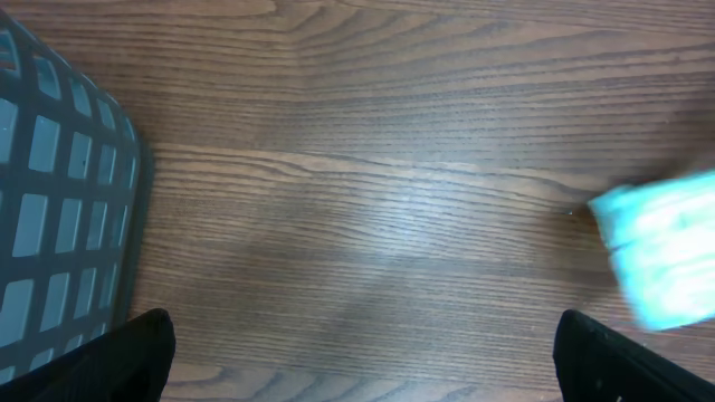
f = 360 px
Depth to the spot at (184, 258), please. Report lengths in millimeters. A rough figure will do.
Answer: From where the picture was taken, the spot at (184, 258) is about 270 millimetres away.
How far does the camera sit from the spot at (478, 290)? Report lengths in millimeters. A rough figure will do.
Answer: The z-distance from the camera to the spot at (478, 290) is 269 millimetres.
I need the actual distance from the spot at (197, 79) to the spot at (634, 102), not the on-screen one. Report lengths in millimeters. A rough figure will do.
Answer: The spot at (634, 102) lies at a distance from the spot at (197, 79) of about 345 millimetres.
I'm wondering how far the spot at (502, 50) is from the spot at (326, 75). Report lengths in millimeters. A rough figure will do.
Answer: The spot at (326, 75) and the spot at (502, 50) sit about 141 millimetres from each other.
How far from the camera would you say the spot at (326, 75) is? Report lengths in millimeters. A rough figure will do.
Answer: The z-distance from the camera to the spot at (326, 75) is 284 millimetres.
